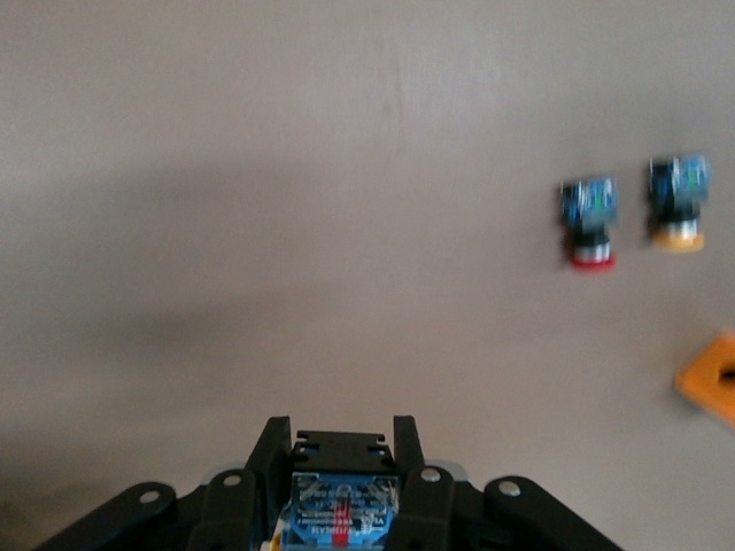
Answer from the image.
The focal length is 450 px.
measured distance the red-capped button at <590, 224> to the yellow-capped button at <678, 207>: 0.081 m
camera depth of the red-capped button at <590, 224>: 0.370 m
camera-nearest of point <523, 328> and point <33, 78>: Point <33, 78>
